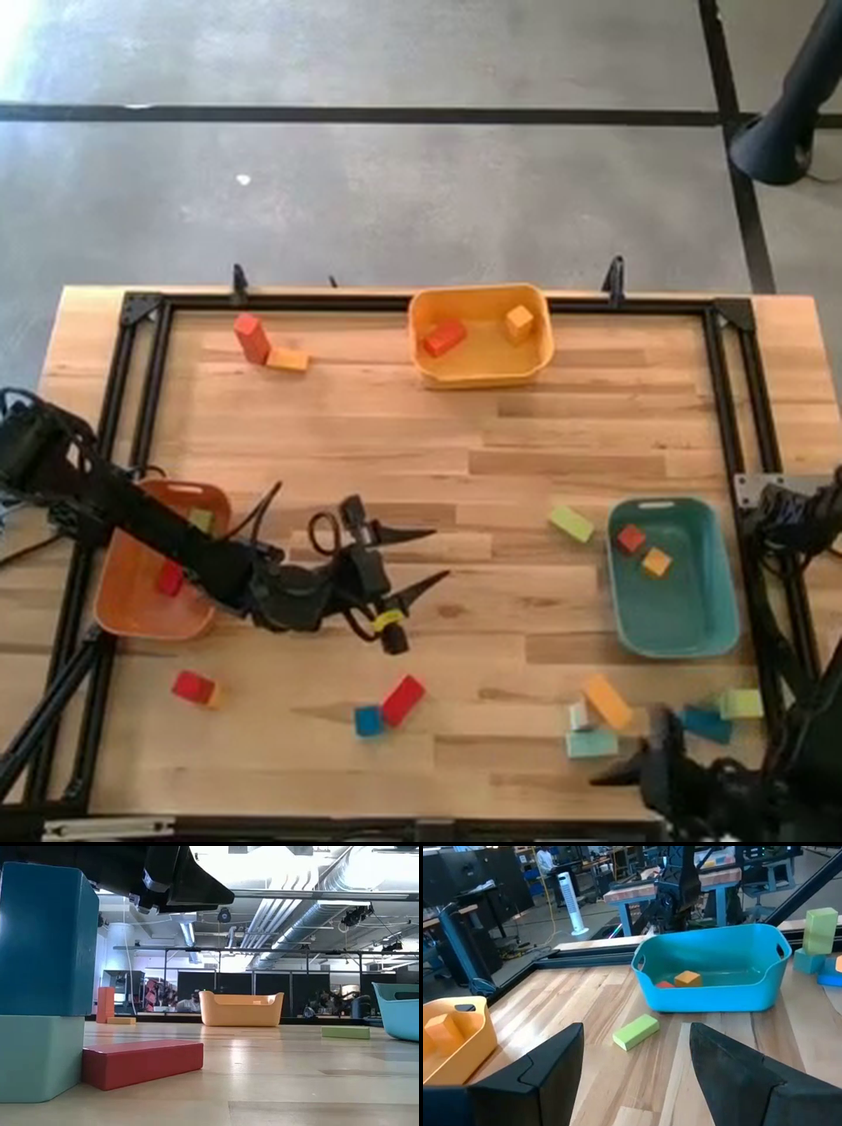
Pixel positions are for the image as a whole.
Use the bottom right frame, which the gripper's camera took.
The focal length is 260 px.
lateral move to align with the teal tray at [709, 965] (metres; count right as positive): 0.153
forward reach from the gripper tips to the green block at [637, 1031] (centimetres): 21.3
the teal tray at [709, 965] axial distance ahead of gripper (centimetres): 34.6
